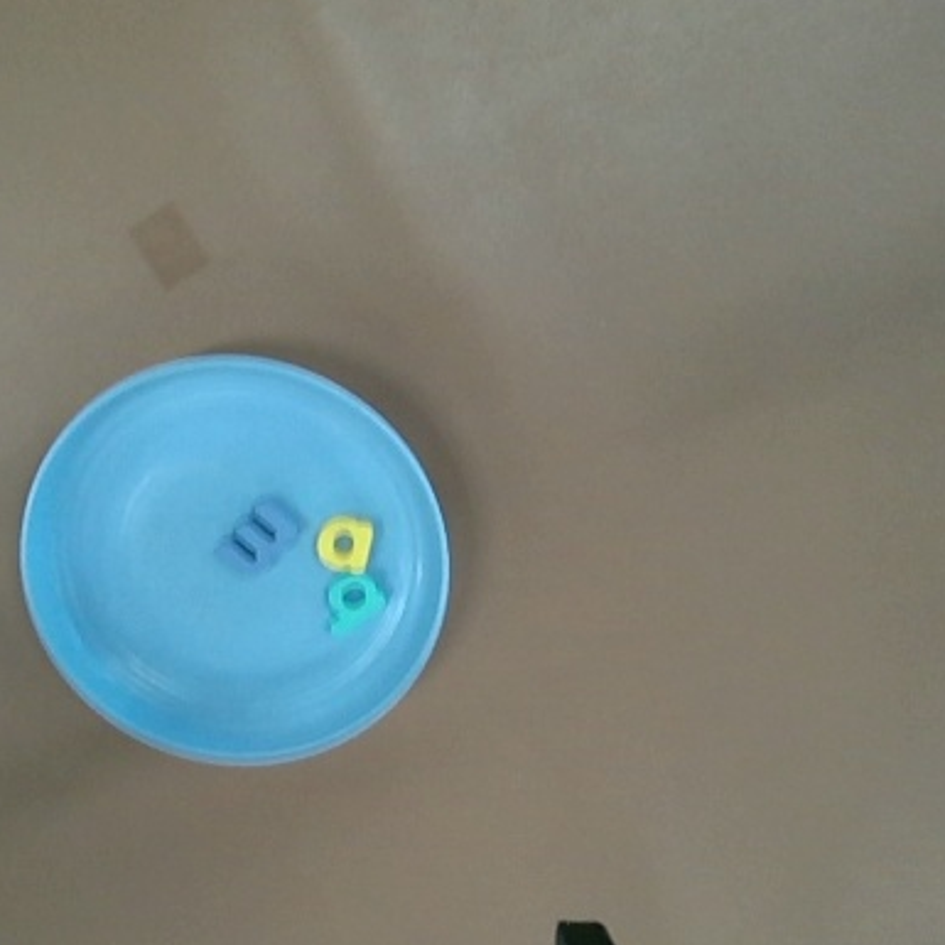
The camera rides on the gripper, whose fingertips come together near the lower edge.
**Break down the path from the hand to the blue plate @ column 187, row 602 into its three gripper-frame parts.**
Left 6.4 centimeters; up 2.6 centimeters; forward 30.6 centimeters.

